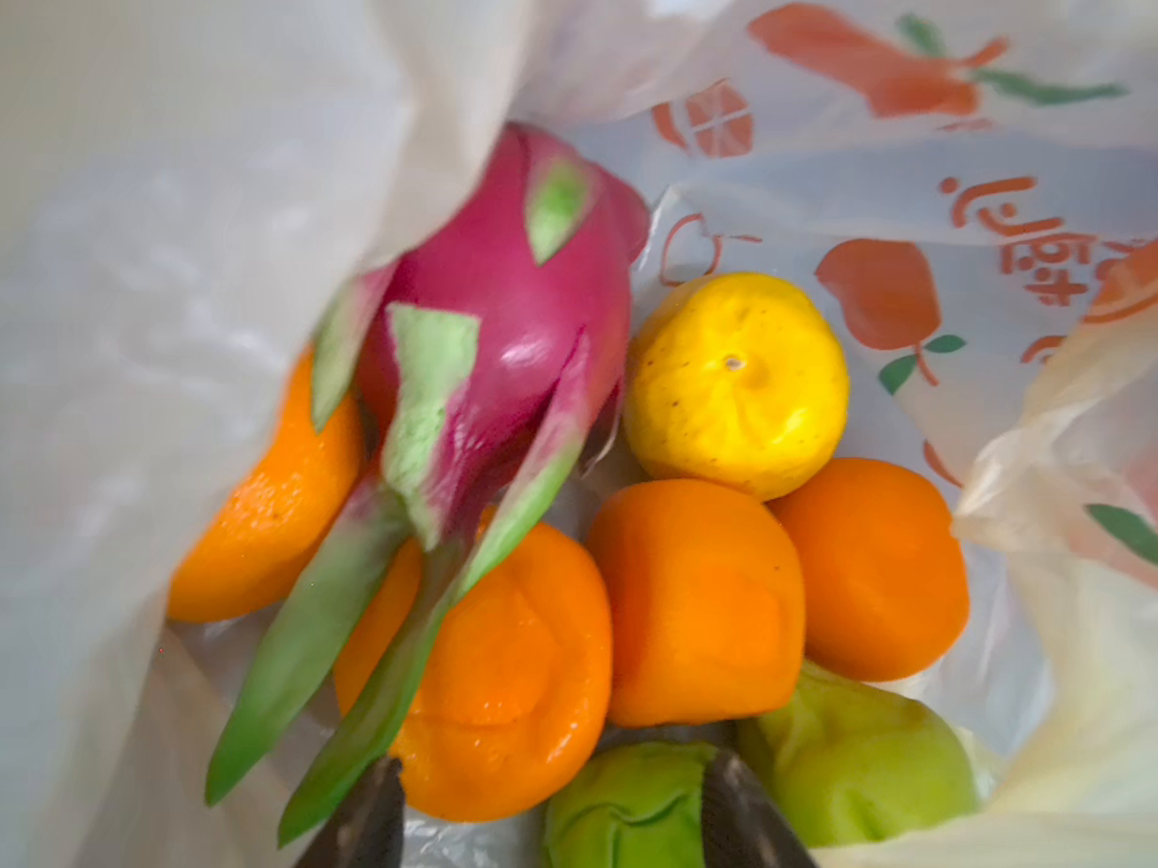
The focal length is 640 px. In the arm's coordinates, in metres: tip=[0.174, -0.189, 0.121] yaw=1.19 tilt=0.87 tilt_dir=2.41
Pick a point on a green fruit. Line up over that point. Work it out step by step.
Green fruit: at (620, 849)
Going straight down, the gripper lands at: (449, 750)
Error right in the image ≈ 0.043 m
Error up in the image ≈ -0.022 m
Image right, in the arm's axes = (cos(yaw), sin(yaw)) = (cos(1.19), sin(1.19)) = (0.372, 0.928)
Image up, in the arm's axes = (-sin(yaw), cos(yaw)) = (-0.928, 0.372)
Move = error right * image right + error up * image up = 0.043 * (0.372, 0.928) + (-0.022) * (-0.928, 0.372) = (0.036, 0.032) m
New position = tip + move = (0.174, -0.189) + (0.036, 0.032) = (0.210, -0.157) m
Length of the move = sqrt(0.036^2 + 0.032^2) = 0.048 m
Lined up to begin with (within 0.02 m)? 0.048 >= 0.02, so no
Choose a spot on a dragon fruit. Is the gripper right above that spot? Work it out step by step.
Dragon fruit: at (492, 323)
Going straight down, the gripper lands at: (449, 750)
Error right in the image ≈ -0.002 m
Error up in the image ≈ 0.088 m
Image right, in the arm's axes = (cos(yaw), sin(yaw)) = (cos(1.19), sin(1.19)) = (0.372, 0.928)
Image up, in the arm's axes = (-sin(yaw), cos(yaw)) = (-0.928, 0.372)
Move = error right * image right + error up * image up = -0.002 * (0.372, 0.928) + 0.088 * (-0.928, 0.372) = (-0.082, 0.031) m
New position = tip + move = (0.174, -0.189) + (-0.082, 0.031) = (0.092, -0.158) m
Length of the move = sqrt((-0.082)^2 + 0.031^2) = 0.088 m
Lined up (within 0.02 m)? 0.088 >= 0.02, so no
